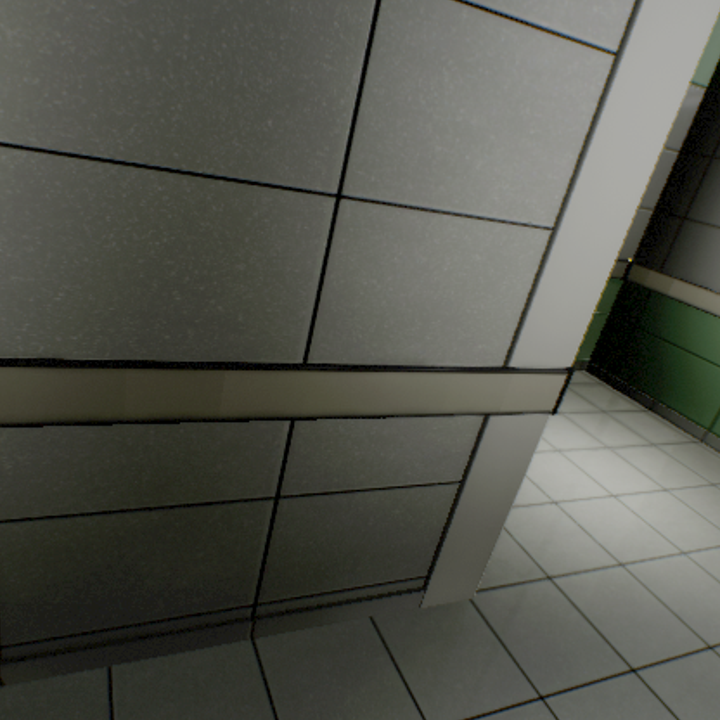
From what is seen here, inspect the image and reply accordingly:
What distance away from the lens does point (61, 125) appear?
111 centimetres

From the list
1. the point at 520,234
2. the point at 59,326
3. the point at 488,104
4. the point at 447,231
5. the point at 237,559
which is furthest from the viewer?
the point at 237,559

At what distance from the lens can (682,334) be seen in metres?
4.94

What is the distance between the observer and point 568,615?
2.56 m

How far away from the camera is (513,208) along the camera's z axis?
66.3 inches

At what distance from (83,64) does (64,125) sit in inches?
4.9

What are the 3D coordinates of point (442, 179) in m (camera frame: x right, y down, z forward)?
(0.22, -0.49, 1.54)

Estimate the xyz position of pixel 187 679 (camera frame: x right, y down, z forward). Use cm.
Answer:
(-59, 109, 183)

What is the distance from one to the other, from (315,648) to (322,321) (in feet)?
4.24

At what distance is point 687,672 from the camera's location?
95.4 inches

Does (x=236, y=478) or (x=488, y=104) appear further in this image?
(x=236, y=478)

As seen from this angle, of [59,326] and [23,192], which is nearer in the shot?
[23,192]

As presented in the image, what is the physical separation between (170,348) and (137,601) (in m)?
0.91

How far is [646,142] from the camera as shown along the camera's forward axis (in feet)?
5.75

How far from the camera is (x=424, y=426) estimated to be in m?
1.94

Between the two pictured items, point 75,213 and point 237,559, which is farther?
point 237,559

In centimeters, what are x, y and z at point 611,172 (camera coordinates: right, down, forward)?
(76, -57, 175)

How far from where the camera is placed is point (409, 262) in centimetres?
162

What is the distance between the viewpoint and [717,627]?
2.73 metres

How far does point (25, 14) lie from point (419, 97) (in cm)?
88

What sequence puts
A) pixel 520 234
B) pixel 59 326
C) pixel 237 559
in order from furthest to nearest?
pixel 237 559 → pixel 520 234 → pixel 59 326

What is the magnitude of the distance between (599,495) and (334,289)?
2776mm

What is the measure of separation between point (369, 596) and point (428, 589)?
0.88 feet
